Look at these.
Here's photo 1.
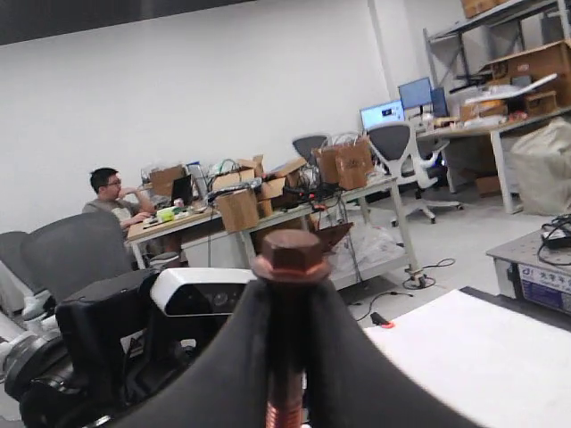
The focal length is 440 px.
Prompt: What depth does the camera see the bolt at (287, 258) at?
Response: Along the camera's viewing axis, the bolt at (287, 258) is 0.10 m out.

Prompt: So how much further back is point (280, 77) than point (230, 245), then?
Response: The offset in depth of point (280, 77) relative to point (230, 245) is 1.37 m.

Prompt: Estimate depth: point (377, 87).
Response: Point (377, 87) sits 4.33 m from the camera.

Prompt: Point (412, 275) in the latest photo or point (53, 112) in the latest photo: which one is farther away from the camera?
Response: Comparing how far point (412, 275) in the latest photo and point (53, 112) in the latest photo are from the camera, the farther is point (53, 112) in the latest photo.

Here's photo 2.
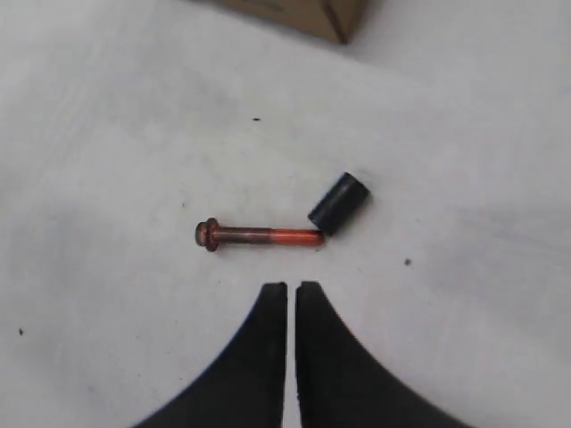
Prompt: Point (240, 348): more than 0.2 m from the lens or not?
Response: no

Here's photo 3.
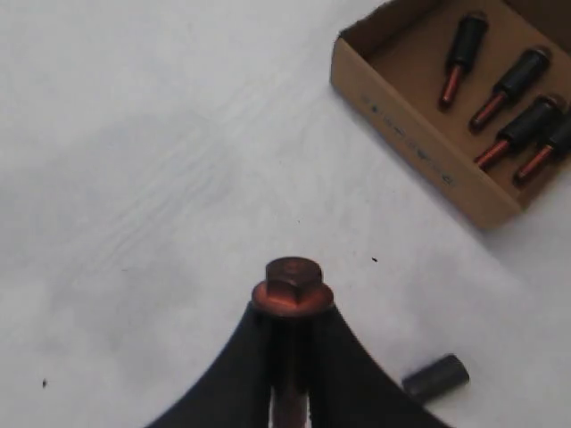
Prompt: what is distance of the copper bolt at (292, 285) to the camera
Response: In camera coordinates, the copper bolt at (292, 285) has a depth of 0.10 m.

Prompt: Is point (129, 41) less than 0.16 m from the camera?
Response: no

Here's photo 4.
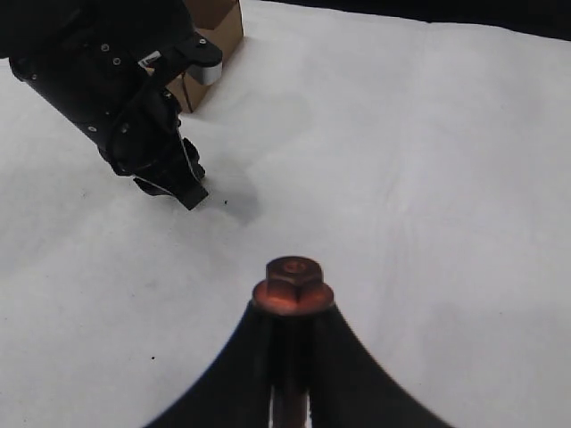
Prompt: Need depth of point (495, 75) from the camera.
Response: In camera coordinates, point (495, 75) has a depth of 0.50 m.

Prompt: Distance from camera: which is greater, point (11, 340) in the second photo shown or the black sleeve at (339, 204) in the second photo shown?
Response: As for point (11, 340) in the second photo shown and the black sleeve at (339, 204) in the second photo shown, the farther away is point (11, 340) in the second photo shown.

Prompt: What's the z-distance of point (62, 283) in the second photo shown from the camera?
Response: Point (62, 283) in the second photo shown appears at a camera distance of 0.26 m.

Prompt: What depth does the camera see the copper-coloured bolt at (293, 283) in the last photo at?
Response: The photo places the copper-coloured bolt at (293, 283) in the last photo at a depth of 0.10 m.

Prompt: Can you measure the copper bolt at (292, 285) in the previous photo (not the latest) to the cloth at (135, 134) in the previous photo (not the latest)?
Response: Taking depth into account, the copper bolt at (292, 285) in the previous photo (not the latest) and the cloth at (135, 134) in the previous photo (not the latest) are 0.23 m apart.

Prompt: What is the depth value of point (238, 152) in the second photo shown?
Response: The estimated depth of point (238, 152) in the second photo shown from the camera is 0.25 m.

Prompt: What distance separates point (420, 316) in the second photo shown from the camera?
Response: In camera coordinates, point (420, 316) in the second photo shown has a depth of 0.21 m.

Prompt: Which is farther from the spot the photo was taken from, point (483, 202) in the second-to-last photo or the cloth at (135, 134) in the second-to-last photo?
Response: Between point (483, 202) in the second-to-last photo and the cloth at (135, 134) in the second-to-last photo, the object deeper in the scene is the cloth at (135, 134) in the second-to-last photo.

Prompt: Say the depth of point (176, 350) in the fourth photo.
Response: The z-distance from the camera to point (176, 350) in the fourth photo is 0.35 m.

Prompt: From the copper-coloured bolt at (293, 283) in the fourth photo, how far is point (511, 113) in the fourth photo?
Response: The straight-line distance between the copper-coloured bolt at (293, 283) in the fourth photo and point (511, 113) in the fourth photo is 0.45 m.

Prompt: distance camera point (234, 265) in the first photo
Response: Point (234, 265) in the first photo sits 2.61 m from the camera.

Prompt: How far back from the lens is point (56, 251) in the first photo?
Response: Point (56, 251) in the first photo has a depth from the camera of 2.23 m.

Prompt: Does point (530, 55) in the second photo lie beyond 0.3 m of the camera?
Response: no

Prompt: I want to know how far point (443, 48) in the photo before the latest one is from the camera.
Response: Seen from the camera, point (443, 48) in the photo before the latest one lies at a depth of 0.30 m.

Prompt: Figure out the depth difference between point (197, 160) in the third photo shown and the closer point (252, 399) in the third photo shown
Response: How much farther point (197, 160) in the third photo shown is than point (252, 399) in the third photo shown from the camera: 0.22 m.

